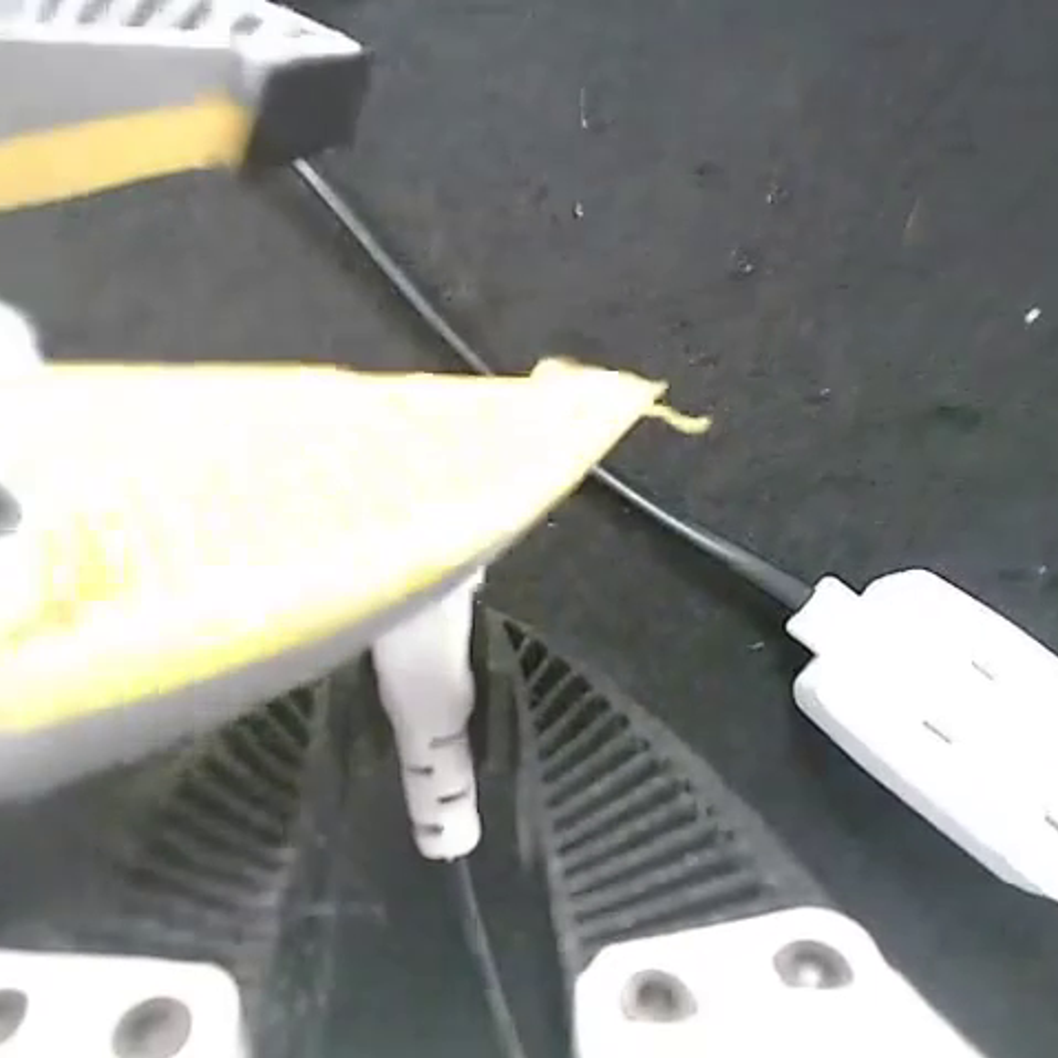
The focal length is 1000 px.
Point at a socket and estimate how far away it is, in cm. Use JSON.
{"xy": [988, 732], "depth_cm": 14.9}
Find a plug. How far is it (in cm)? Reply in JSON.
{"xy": [427, 754], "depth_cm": 11.7}
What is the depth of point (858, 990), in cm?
7.4
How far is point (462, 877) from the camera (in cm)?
16.3
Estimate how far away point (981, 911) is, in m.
0.162
